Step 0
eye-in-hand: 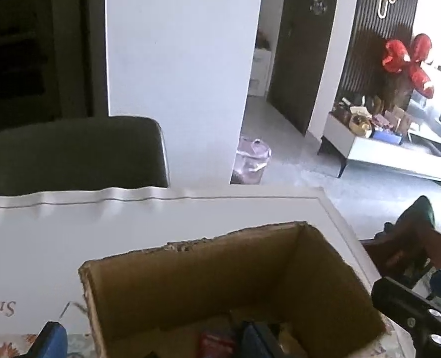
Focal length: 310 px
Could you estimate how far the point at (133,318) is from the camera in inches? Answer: 11.1
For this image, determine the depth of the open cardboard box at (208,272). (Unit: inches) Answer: 11.4
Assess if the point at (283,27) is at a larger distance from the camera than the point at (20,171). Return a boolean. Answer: True
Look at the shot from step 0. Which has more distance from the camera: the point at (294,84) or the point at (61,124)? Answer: point at (294,84)
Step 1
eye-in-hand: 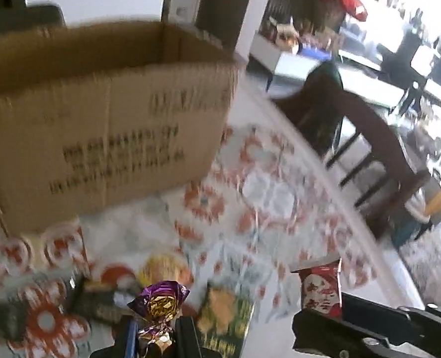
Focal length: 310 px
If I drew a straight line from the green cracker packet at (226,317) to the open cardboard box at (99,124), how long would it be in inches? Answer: 7.4
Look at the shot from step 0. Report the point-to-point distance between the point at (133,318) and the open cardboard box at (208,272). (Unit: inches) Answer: 3.7
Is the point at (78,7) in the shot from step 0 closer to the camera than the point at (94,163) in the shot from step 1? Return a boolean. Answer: False
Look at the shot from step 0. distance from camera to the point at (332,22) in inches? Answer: 91.3
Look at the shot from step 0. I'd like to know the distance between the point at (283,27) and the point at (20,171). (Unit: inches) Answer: 129.3
